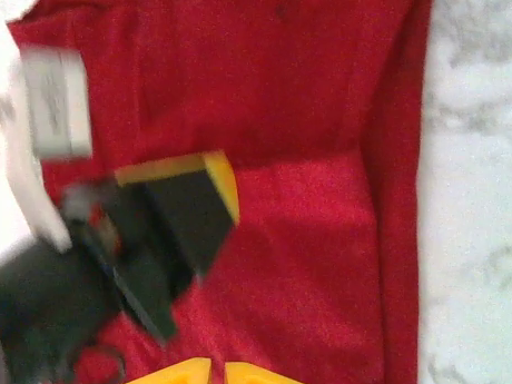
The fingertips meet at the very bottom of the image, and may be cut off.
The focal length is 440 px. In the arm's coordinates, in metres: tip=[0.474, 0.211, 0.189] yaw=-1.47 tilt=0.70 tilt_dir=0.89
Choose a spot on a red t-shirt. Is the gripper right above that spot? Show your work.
Red t-shirt: at (274, 53)
Going straight down, the gripper lands at: (376, 292)
Gap right in the picture: about -0.055 m
Gap up in the picture: about 0.137 m
Picture right, in the arm's axes = (cos(yaw), sin(yaw)) = (cos(-1.47), sin(-1.47)) = (0.101, -0.995)
Picture up, in the arm's axes = (-sin(yaw), cos(yaw)) = (0.995, 0.101)
Move = gap right * picture right + gap up * picture up = -0.055 * (0.101, -0.995) + 0.137 * (0.995, 0.101) = (0.131, 0.069) m
Goal = tip + move = (0.474, 0.211) + (0.131, 0.069) = (0.605, 0.280) m
Length of the move = sqrt(0.131^2 + 0.069^2) = 0.148 m
Lined up (within 0.02 m)? 0.148 >= 0.02, so no
